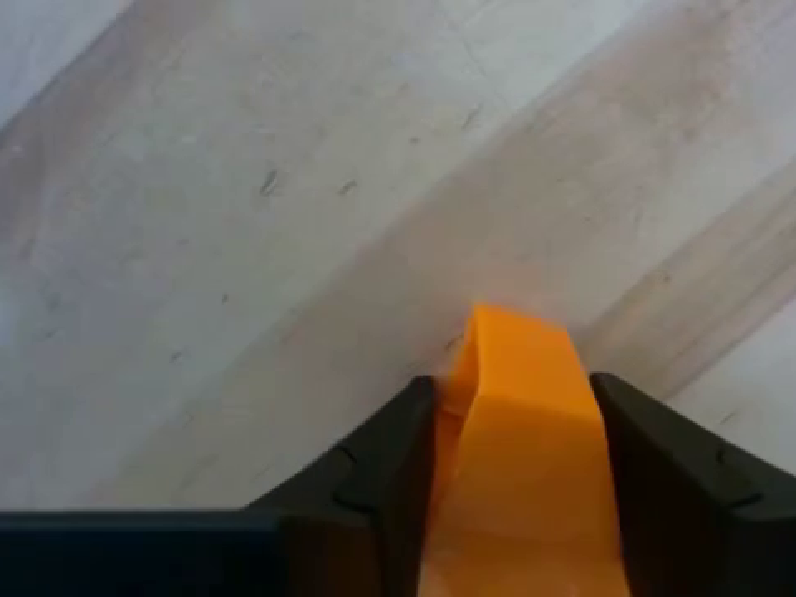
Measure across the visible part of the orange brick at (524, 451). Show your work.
Physical span: about 2.7 cm
Edge pixels: (438, 451), (607, 451)
Span in pixels = 607 - 438 = 169 px
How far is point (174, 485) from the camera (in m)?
0.10
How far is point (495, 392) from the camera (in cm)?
7.6
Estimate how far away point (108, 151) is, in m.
0.07
